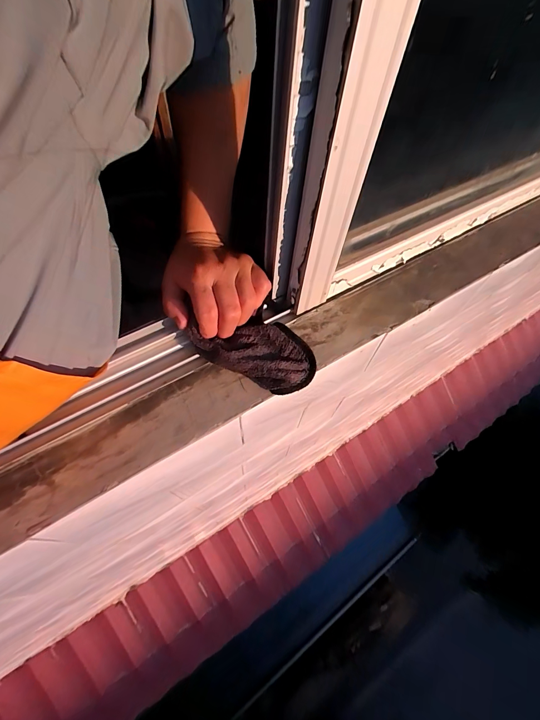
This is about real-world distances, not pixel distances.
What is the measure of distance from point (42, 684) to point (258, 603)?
1.937ft

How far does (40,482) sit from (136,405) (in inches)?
3.93

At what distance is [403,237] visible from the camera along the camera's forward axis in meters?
0.39

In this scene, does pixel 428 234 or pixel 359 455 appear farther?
pixel 359 455

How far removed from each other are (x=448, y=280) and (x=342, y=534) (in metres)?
1.04

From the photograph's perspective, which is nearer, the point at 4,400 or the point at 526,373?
the point at 4,400

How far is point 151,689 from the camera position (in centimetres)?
91.6

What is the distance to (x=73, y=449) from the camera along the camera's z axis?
0.980ft

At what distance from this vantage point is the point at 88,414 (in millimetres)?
316

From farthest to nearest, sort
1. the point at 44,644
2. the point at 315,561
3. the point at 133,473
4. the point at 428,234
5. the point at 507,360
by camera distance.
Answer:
1. the point at 507,360
2. the point at 315,561
3. the point at 44,644
4. the point at 428,234
5. the point at 133,473

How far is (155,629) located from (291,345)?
104.1 cm

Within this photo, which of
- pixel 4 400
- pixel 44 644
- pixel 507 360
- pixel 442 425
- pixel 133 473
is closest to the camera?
pixel 4 400

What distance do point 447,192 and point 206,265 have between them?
13.35 inches

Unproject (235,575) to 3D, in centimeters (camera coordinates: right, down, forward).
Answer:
(-10.9, 67.4, 100.5)

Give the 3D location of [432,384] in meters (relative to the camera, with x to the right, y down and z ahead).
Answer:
(0.649, 0.099, 1.287)

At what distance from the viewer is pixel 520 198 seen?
0.49 meters

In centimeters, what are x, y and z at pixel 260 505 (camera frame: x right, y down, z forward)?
(-3.2, 48.1, 106.3)

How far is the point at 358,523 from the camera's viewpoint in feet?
3.87

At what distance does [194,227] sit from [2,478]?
29.9cm

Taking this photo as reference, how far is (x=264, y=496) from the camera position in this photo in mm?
1045

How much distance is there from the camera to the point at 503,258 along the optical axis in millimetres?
448

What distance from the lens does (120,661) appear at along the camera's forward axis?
0.90 m

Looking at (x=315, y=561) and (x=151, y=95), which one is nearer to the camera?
(x=151, y=95)
